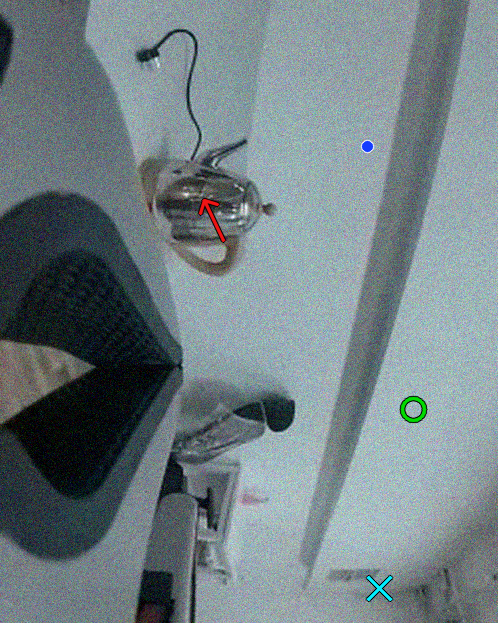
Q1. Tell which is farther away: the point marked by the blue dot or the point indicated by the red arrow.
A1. the point marked by the blue dot

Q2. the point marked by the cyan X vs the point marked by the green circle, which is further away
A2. the point marked by the cyan X

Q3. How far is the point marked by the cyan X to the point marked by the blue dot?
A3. 4.29 metres

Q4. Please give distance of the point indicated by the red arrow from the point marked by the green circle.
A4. 1.43 metres

